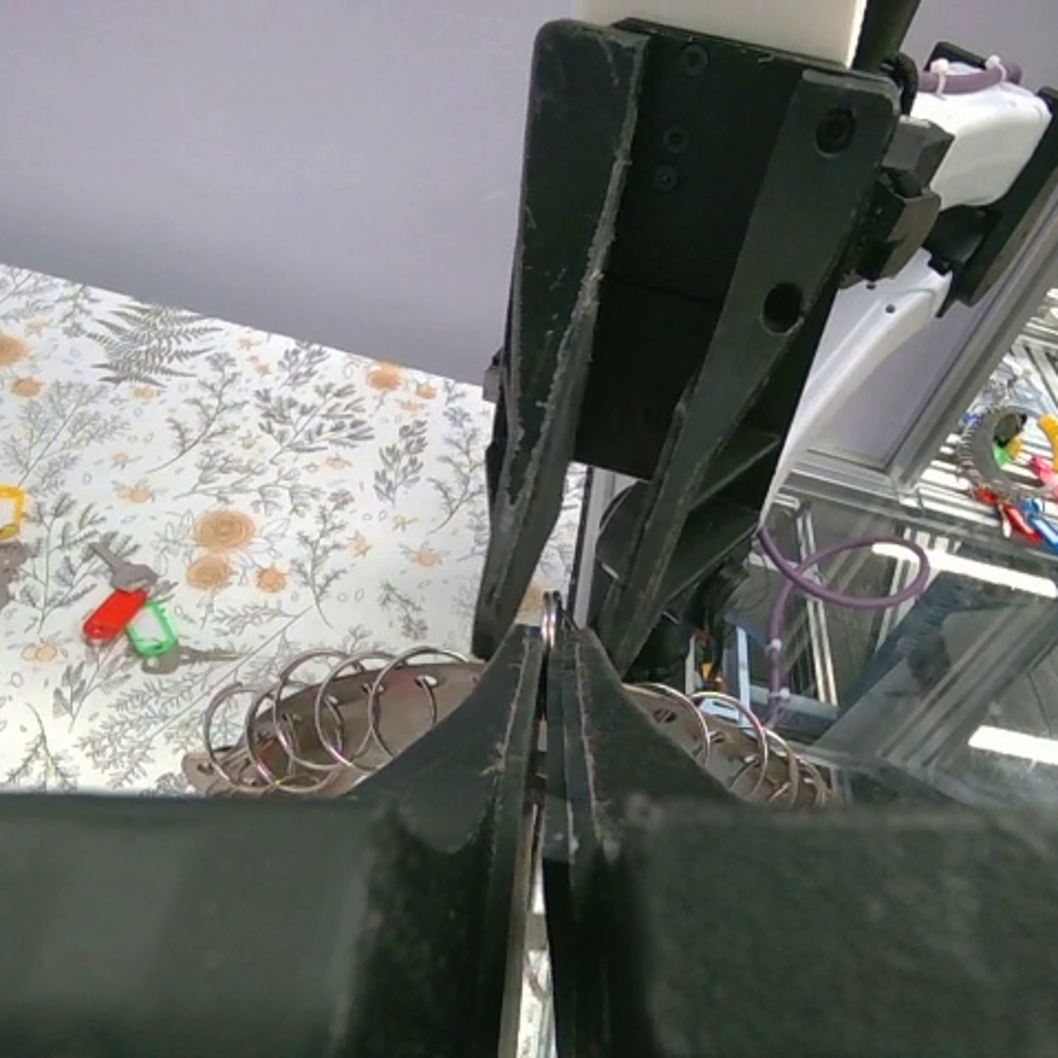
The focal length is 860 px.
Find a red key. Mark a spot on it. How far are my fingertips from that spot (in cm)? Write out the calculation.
Where the fingertips would meet: pixel (541, 647), depth ≈ 14.9 cm
Red key: pixel (113, 616), depth ≈ 51.0 cm
Forward = object depth - fingertip depth = 51.0 - 14.9 = 36.1 cm
Right of the fingertips ≈ -26.5 cm
Down from the fingertips ≈ 2.7 cm
Straight-line distance = √(forward² + right² + down²) = √(36.1² + (-26.5)² + 2.7²) = 44.9 cm
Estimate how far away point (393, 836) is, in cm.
3.5
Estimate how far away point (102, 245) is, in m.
0.773
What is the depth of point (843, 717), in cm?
59.9
